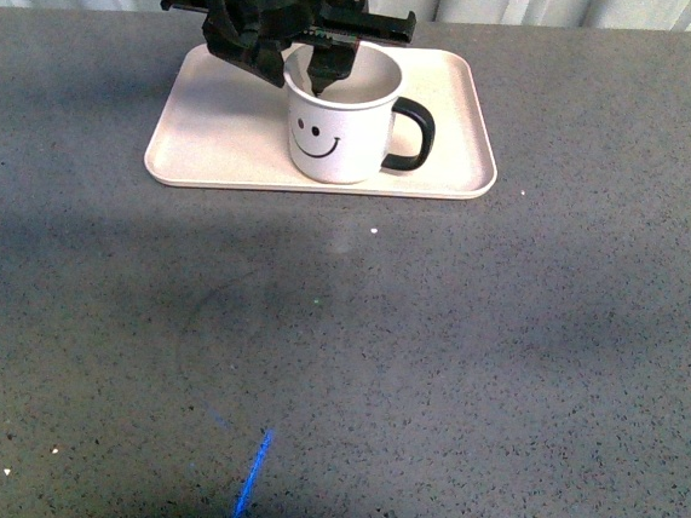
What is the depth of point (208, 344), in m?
0.323
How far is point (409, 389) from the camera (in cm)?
30.5
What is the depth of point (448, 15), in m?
0.608
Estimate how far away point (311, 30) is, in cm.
31.4
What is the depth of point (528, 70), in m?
0.535
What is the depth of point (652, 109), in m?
0.499
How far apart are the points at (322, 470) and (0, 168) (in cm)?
38.5
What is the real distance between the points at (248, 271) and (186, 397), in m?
0.101
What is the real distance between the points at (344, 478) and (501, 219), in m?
0.242
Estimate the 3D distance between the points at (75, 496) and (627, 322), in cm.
37.6
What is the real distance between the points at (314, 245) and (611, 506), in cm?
24.7
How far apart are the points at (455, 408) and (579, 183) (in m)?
0.252
